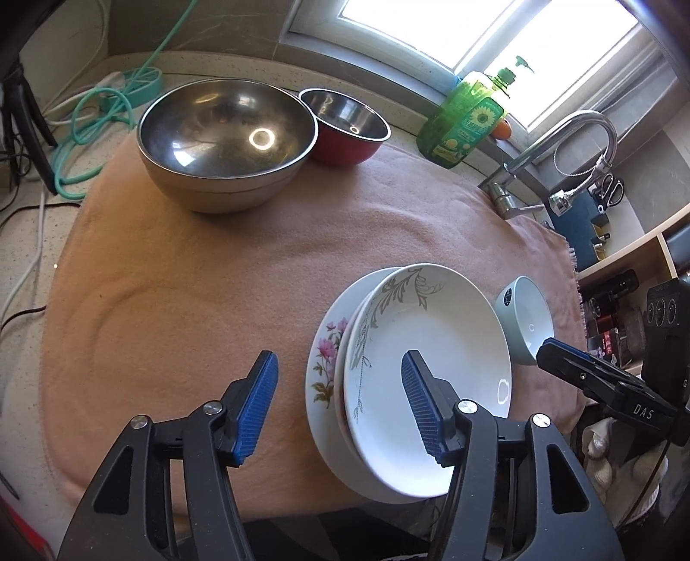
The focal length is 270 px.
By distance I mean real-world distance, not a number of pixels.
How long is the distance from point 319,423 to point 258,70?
50.6 cm

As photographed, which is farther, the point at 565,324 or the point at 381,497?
the point at 565,324

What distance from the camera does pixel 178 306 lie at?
0.543 feet

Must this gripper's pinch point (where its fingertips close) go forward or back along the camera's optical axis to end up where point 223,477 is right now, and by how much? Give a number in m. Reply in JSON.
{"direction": "back", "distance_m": 0.082}

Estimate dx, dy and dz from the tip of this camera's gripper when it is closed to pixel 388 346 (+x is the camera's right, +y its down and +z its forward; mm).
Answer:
(35, 9, 59)

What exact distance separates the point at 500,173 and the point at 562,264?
328 mm

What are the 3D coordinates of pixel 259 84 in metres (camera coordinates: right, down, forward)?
(-0.077, -0.189, 0.187)

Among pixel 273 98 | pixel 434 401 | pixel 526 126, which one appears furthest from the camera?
pixel 526 126

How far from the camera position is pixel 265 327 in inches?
7.39

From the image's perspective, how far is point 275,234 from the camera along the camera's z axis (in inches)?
8.49

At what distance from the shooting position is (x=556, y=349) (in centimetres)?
12.4

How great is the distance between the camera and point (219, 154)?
18.1 cm

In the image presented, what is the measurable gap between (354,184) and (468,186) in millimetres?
251

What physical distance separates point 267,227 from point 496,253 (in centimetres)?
33.4

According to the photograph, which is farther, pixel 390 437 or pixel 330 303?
pixel 330 303

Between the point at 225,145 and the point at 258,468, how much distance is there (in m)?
0.252

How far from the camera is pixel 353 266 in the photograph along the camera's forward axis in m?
0.239

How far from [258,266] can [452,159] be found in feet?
1.390

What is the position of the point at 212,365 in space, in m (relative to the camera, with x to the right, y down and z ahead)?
(-0.089, 0.055, 0.162)

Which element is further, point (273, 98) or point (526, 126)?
point (526, 126)

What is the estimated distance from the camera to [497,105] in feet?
0.999

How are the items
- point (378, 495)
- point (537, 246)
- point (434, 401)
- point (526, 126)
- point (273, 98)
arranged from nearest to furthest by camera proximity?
point (434, 401)
point (378, 495)
point (273, 98)
point (537, 246)
point (526, 126)

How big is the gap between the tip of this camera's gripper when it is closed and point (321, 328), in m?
0.048

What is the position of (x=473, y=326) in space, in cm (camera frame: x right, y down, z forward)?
(12.4, 3.7, 22.5)

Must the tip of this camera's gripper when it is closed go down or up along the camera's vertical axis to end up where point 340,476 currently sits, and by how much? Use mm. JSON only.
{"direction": "down", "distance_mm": 90}

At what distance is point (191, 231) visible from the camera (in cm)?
18.7

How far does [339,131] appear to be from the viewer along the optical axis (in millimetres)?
215
